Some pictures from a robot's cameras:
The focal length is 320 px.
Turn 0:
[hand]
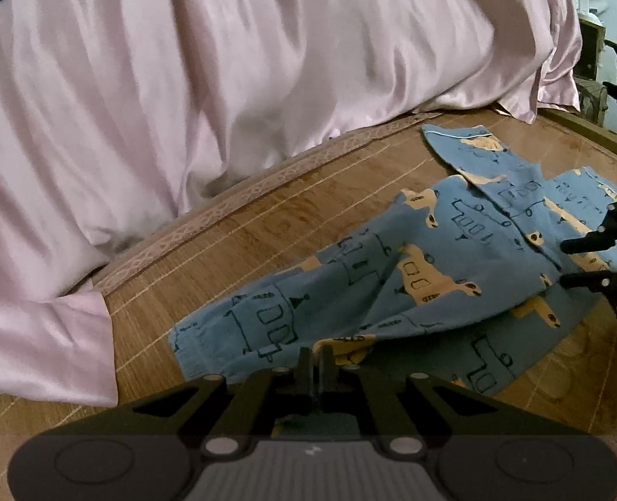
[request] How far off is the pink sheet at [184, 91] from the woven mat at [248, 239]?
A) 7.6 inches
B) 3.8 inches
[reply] A)
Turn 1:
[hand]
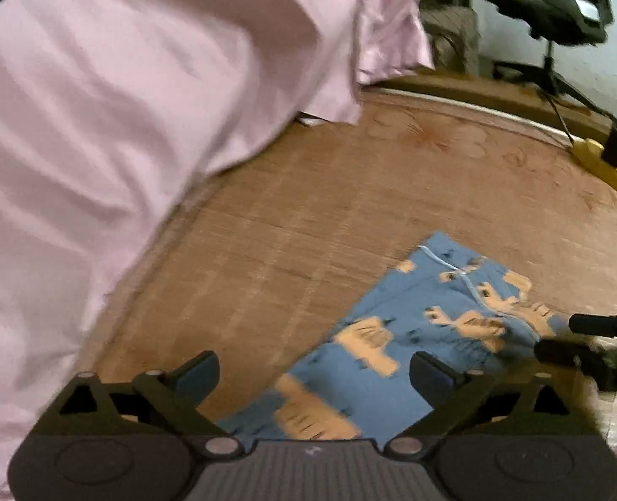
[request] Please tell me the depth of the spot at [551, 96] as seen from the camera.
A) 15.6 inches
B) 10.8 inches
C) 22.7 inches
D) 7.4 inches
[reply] A)
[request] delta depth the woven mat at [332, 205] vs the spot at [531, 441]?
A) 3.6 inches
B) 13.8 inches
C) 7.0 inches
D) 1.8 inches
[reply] B)
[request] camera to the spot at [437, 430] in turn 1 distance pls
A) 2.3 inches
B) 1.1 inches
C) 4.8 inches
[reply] A)
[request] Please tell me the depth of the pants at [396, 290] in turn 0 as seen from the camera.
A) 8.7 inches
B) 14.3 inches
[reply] A)
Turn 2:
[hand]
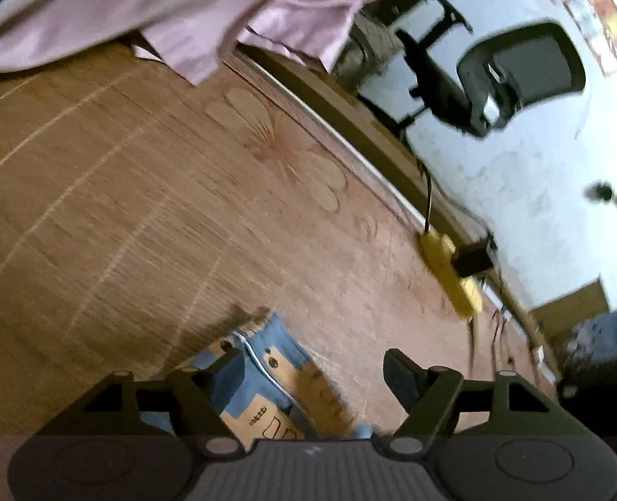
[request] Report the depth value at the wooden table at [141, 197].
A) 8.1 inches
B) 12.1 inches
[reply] A)
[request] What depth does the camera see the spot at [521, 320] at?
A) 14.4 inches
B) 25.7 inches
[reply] B)
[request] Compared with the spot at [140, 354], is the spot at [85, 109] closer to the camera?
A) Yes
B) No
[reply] B)
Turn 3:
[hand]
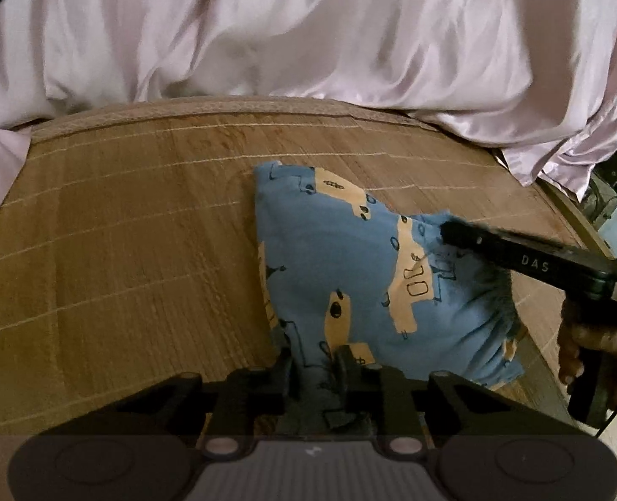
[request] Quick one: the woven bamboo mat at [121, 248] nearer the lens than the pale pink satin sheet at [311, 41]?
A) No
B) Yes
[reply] B)
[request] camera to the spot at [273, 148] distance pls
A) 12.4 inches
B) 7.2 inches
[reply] A)
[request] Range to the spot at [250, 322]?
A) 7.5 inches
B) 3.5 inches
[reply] A)
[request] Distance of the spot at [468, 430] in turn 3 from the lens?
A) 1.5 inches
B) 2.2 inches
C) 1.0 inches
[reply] B)
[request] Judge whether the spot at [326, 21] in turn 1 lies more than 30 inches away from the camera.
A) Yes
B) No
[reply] B)
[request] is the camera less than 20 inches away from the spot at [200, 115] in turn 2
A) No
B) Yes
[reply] B)
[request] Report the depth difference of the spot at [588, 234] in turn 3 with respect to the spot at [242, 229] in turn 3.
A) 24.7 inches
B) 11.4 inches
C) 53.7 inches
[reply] B)
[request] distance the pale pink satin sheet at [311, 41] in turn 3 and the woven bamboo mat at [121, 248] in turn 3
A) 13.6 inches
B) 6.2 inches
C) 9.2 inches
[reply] A)
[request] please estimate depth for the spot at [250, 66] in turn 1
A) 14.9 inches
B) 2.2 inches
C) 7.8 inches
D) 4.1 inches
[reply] A)
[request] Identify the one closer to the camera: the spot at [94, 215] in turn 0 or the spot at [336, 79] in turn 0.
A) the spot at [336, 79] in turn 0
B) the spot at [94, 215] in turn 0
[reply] B)
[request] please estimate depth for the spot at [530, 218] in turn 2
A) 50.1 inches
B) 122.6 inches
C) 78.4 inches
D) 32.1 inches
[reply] C)
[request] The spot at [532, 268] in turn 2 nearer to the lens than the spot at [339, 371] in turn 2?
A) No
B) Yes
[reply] A)
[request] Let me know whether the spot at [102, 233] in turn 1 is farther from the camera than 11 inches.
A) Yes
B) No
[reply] A)
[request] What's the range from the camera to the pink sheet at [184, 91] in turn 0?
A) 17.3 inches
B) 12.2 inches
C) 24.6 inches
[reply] B)
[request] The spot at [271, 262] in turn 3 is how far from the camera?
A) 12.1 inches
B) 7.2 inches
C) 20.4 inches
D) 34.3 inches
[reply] B)
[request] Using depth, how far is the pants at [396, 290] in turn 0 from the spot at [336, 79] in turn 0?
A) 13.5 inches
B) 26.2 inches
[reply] A)
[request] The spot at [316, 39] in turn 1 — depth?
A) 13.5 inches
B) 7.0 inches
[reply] A)
